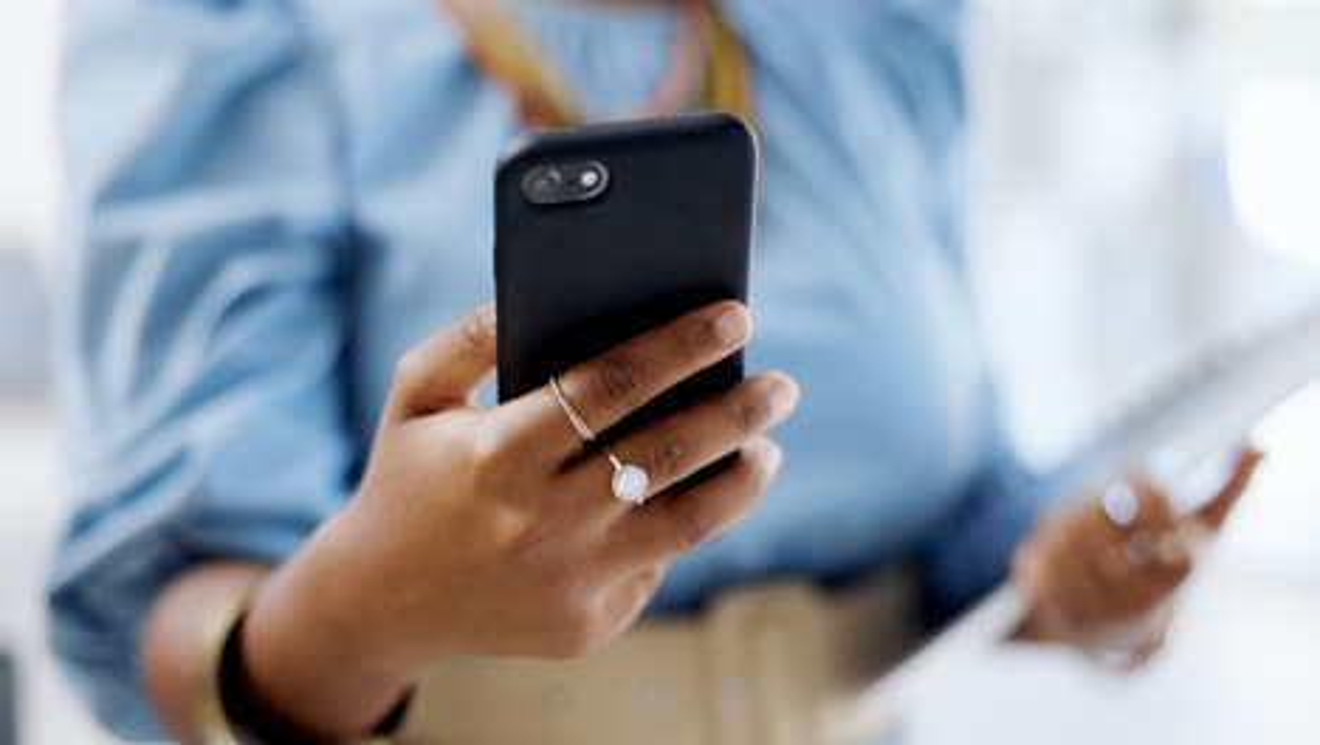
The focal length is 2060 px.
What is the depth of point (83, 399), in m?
0.71
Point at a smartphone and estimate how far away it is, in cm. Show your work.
Pixel: (619, 244)
Edge pixels: (500, 399), (734, 117)
Size in pixels = sqrt((734 - 500)**2 + (399 - 117)**2) = 366 px
True size ~ 10.1 cm
Depth = focal length * true size / size in pixels = 2060 * 10.1 / 366 = 56.8 cm
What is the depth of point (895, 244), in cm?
80.8
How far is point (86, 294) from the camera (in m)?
0.70
